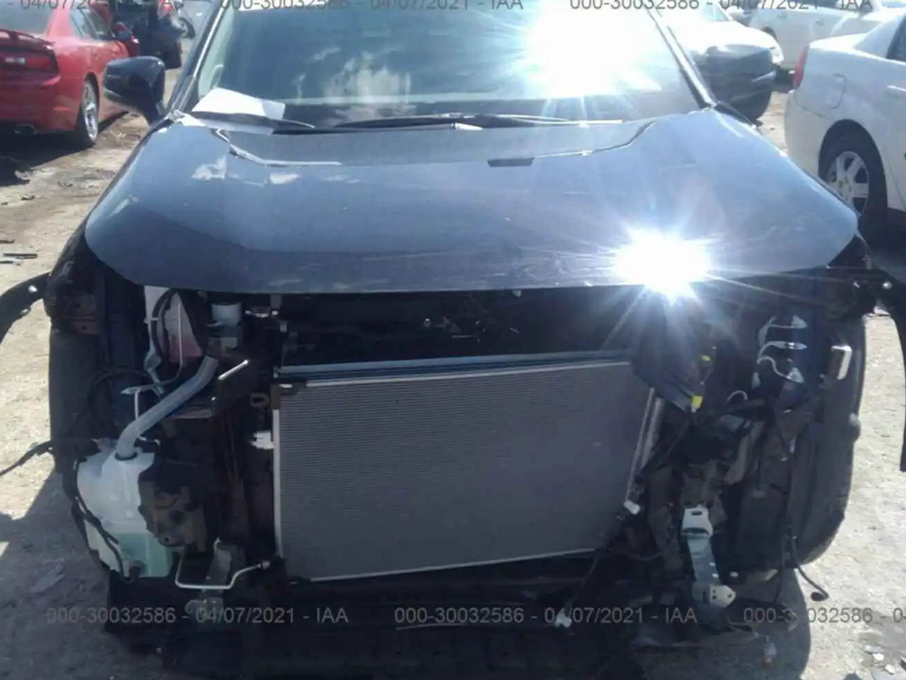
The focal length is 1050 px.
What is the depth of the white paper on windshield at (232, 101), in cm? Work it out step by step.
Edge pixels: (198, 100), (285, 108)
True span ≈ 26.5 cm
Span in pixels = √((285 − 198)² + (108 − 100)²) = 87 px
Depth = focal length × true span ÷ span in pixels = 1050 × 26.5 ÷ 87 = 319.8 cm
